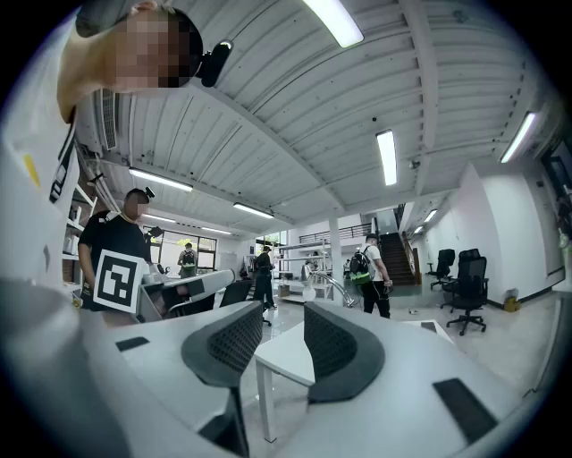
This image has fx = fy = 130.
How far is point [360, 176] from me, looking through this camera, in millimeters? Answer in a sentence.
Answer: From where the picture was taken, point [360, 176] is about 2438 millimeters away.
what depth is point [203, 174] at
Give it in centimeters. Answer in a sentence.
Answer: The depth of point [203, 174] is 240.4 centimeters.
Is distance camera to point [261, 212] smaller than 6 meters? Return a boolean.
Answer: True
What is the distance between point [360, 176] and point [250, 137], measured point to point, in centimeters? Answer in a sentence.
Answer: In the real scene, point [360, 176] and point [250, 137] are separated by 221.1 centimeters, point to point.
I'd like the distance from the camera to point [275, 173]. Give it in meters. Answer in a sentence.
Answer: Relative to the camera, point [275, 173] sits at a depth of 2.490 meters.
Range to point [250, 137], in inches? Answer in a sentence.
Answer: Looking through the camera, point [250, 137] is about 66.4 inches away.
